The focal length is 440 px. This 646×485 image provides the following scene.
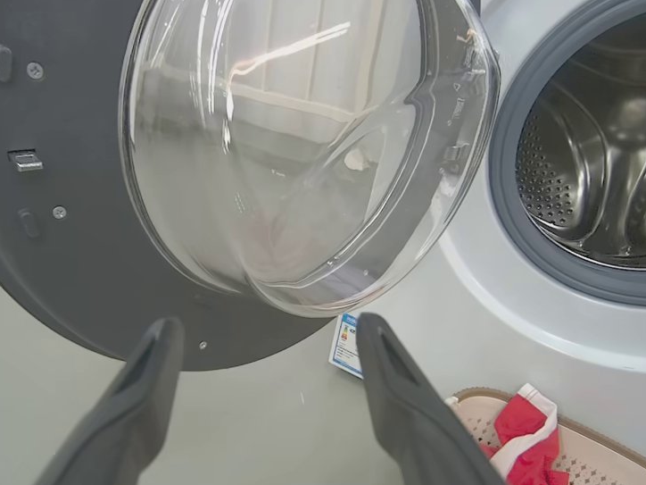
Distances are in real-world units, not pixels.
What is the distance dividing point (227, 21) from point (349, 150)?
0.396 ft

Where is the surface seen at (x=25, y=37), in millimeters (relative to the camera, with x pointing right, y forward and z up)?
(-140, 196, 97)

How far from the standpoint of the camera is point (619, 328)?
56.6 centimetres

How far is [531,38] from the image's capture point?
0.501 metres

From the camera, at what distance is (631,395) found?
0.562 m

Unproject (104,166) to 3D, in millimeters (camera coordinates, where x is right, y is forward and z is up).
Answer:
(-119, 230, 42)

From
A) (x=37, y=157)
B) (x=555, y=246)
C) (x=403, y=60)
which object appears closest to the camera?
(x=37, y=157)

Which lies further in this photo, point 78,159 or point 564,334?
point 564,334

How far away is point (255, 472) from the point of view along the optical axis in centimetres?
55.1

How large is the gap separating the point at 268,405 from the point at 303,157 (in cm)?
47.5

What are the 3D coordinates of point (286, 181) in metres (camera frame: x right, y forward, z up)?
(-0.025, 0.298, 0.041)

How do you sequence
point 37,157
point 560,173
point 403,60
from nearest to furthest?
point 37,157 < point 403,60 < point 560,173

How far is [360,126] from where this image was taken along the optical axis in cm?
32.1

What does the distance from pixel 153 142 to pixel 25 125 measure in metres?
0.063

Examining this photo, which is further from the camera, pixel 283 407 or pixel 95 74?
pixel 283 407

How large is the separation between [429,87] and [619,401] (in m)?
0.503

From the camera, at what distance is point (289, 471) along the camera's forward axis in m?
0.567

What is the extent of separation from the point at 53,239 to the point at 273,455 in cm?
47.4

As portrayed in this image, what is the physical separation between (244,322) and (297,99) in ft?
0.547

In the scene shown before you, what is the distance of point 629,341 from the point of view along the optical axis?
563 millimetres

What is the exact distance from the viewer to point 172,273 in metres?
0.273

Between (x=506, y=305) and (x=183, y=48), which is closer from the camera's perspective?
(x=183, y=48)

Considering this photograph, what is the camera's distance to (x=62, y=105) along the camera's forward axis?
0.700 ft
